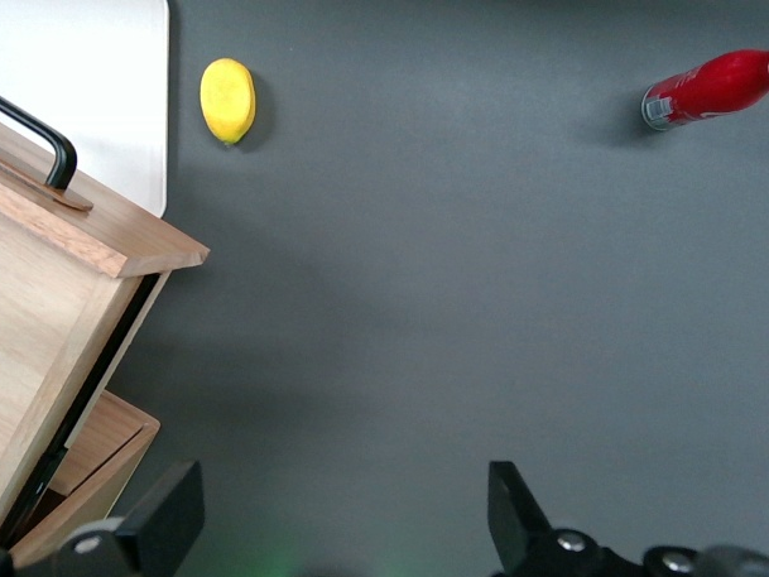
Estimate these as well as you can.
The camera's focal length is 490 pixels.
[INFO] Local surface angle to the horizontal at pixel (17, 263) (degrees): 7
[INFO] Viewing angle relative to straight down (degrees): 10
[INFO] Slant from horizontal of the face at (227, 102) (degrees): 5
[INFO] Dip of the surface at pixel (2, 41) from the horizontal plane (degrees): 1
